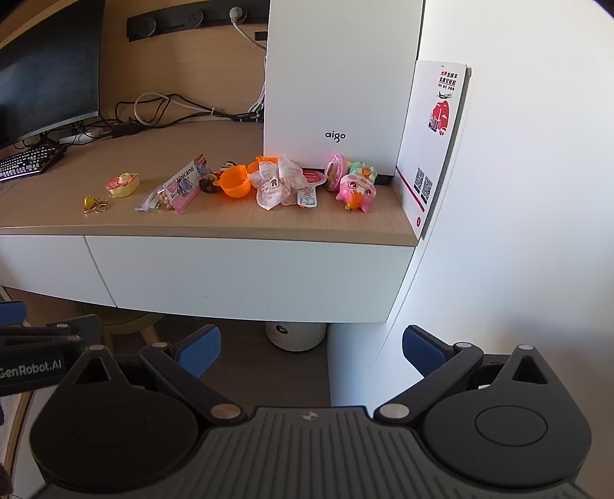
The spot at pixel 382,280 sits 39.3 cm from the camera.
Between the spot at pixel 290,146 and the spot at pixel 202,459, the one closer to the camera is the spot at pixel 202,459.
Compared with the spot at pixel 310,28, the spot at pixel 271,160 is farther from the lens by 11.1 cm.
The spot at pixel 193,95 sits 67.0 cm from the camera.
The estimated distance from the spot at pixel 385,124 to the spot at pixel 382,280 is 23.5 cm.
